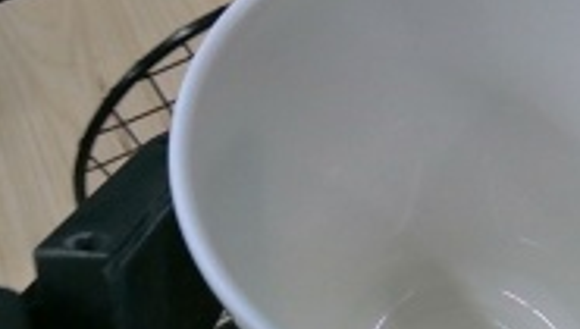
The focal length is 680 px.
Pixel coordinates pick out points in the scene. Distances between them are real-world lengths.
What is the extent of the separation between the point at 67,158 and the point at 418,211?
1.025ft

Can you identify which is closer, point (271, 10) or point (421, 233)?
point (271, 10)

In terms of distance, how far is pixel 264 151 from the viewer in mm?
87

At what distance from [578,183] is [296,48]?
0.161 ft

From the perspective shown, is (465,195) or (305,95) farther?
(465,195)

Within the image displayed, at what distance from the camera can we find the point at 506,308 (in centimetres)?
12.7

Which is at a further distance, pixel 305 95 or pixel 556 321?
pixel 556 321

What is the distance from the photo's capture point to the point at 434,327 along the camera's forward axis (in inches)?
5.08

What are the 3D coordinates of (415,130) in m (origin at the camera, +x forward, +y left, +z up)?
(0.102, -0.019, 0.005)

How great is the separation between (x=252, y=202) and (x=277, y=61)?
1.8 centimetres

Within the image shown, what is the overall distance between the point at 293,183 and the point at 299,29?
2.2 cm

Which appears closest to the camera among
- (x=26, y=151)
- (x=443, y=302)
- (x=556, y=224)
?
(x=556, y=224)

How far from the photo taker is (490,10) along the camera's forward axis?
8.6 centimetres

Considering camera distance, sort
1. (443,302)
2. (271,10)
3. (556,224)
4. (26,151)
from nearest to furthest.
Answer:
(271,10), (556,224), (443,302), (26,151)

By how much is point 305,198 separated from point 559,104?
0.039m

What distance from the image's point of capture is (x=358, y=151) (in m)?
0.100

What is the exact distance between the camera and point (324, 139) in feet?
0.314

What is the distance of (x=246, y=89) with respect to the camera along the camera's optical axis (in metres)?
0.081

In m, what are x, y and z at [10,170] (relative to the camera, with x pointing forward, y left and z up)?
(0.398, 0.147, -0.002)

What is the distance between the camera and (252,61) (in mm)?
80

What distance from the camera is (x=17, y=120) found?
42.1 cm

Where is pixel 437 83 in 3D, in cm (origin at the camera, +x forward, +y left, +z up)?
(9.6, -2.1, 1.2)

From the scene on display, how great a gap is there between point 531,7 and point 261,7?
34 millimetres
